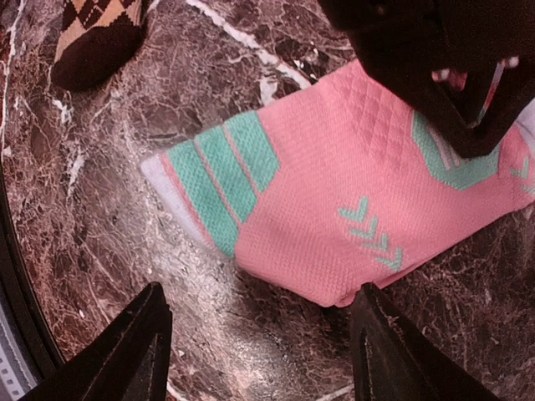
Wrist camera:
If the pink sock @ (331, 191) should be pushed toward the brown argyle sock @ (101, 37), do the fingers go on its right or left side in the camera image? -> right
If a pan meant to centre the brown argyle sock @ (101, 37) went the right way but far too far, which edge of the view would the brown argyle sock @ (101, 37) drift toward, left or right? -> right
